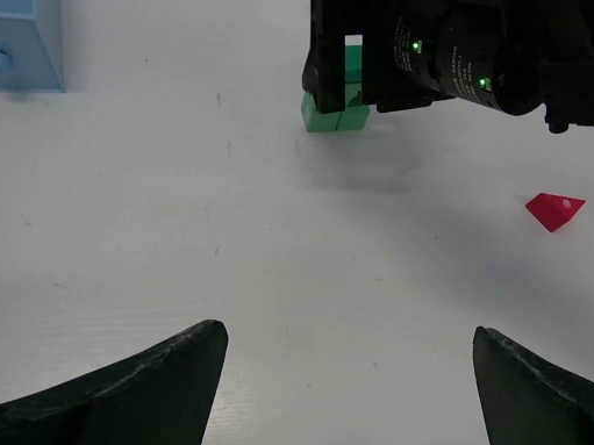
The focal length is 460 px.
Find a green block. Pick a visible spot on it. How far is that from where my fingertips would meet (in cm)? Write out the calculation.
Where the fingertips would meet: pixel (346, 334), depth ≈ 14.9 cm
Green block: pixel (316, 122), depth ≈ 44.3 cm
Ahead = object depth − fingertip depth = 44.3 − 14.9 = 29.4 cm
Right of the fingertips ≈ -4.1 cm
Down from the fingertips ≈ -17.3 cm
Distance = √(ahead² + right² + down²) = √(29.4² + (-4.1)² + (-17.3)²) = 34.4 cm
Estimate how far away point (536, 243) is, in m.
0.49
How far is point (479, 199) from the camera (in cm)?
48.5
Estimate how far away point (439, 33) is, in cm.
25.4
